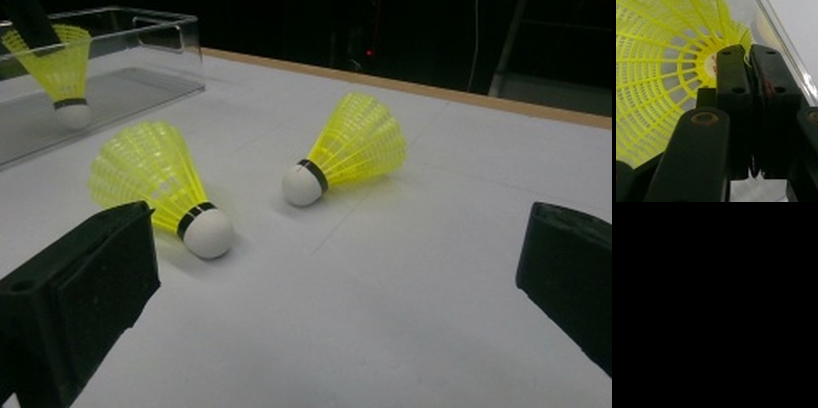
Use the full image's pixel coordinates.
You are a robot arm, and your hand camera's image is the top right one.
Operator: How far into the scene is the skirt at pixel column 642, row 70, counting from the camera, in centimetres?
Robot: 16.2 centimetres
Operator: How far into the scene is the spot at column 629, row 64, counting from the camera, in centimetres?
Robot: 16.1 centimetres
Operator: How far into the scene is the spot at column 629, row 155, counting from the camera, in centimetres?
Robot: 16.5 centimetres
